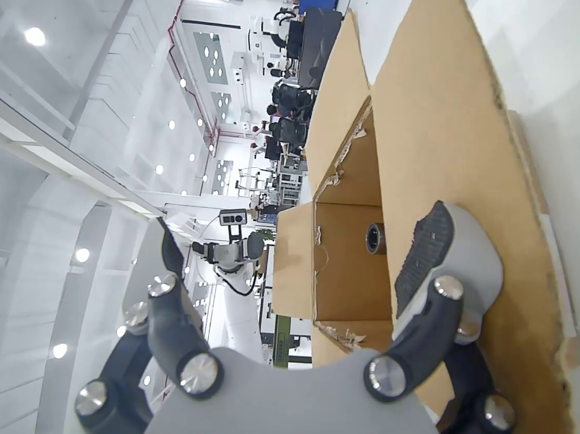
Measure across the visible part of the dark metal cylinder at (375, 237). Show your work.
Real span ≈ 5.4 cm
Edge pixels: (375, 222), (375, 253)
Apparent span = 253 - 222 = 31 px
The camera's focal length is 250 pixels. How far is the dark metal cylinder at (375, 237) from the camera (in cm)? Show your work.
Depth = focal length × real span / apparent span = 250 × 5.4 / 31 = 43.5 cm
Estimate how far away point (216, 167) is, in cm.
699.6
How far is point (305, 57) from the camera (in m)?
3.835
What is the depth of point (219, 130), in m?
7.161
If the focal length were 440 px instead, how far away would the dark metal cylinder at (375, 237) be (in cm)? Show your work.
Depth = focal length × real span / apparent span = 440 × 5.4 / 31 = 76.6 cm
